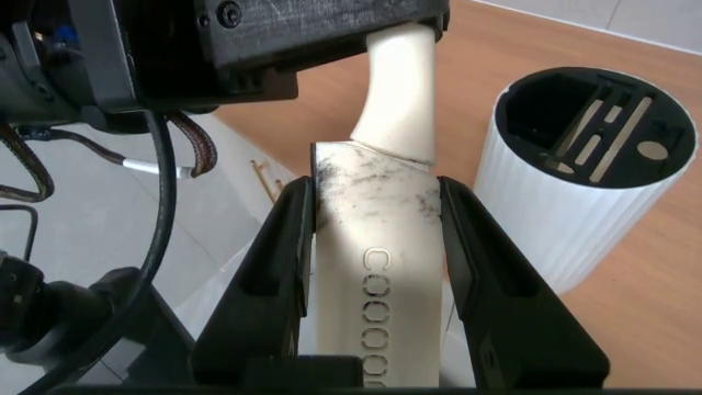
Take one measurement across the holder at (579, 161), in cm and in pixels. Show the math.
True span ≈ 15.9 cm
Endpoints: (503, 90), (640, 219)
Span in the image = sqrt((640 - 503)^2 + (219 - 90)^2) = 188 px
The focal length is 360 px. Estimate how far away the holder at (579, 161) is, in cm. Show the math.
Distance from the camera = focal length * true span / span in the image = 360 * 15.9 / 188 = 30.4 cm
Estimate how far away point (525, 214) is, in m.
0.30
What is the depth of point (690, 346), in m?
0.36
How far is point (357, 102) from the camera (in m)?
0.68
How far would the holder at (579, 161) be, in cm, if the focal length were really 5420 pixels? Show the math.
Distance from the camera = focal length * true span / span in the image = 5420 * 15.9 / 188 = 458.4 cm
